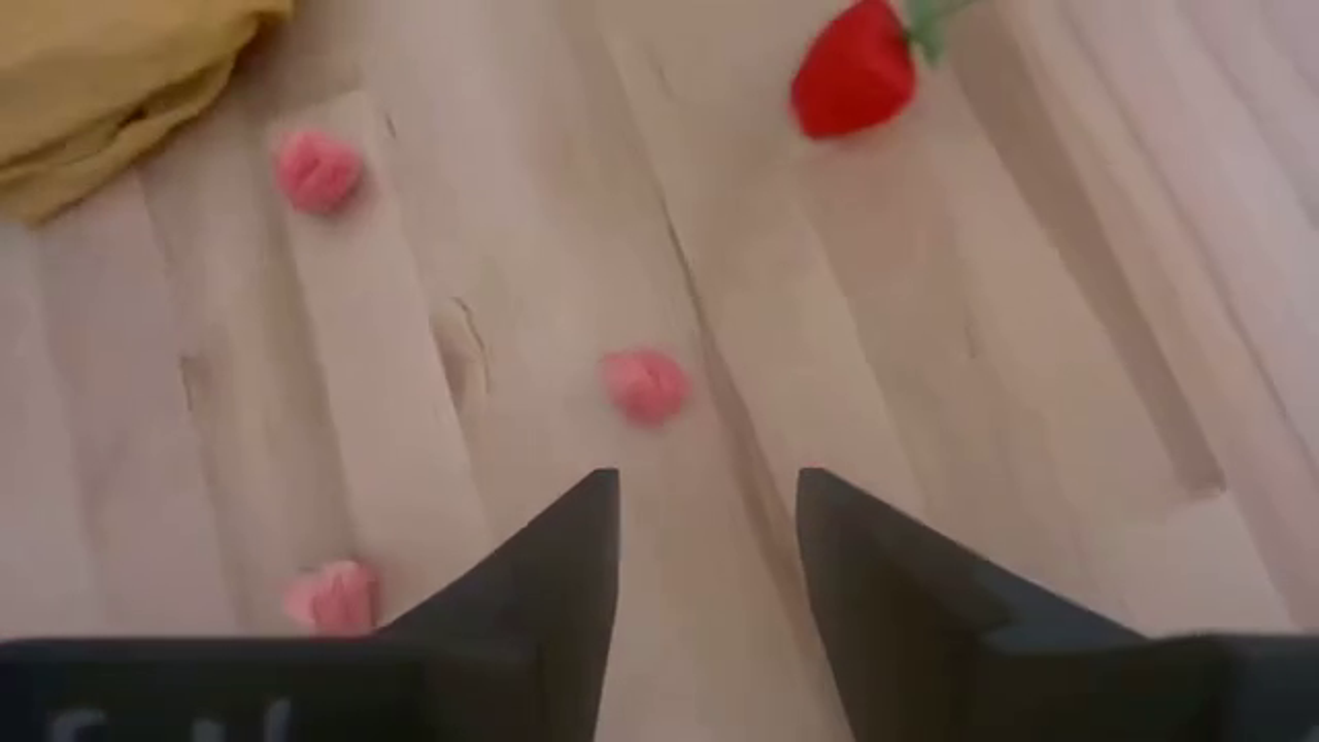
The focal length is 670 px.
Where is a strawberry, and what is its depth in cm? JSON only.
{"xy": [856, 66], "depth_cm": 21.1}
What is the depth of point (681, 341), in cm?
23.1
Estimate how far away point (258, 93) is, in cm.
25.5
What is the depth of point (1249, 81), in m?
0.23
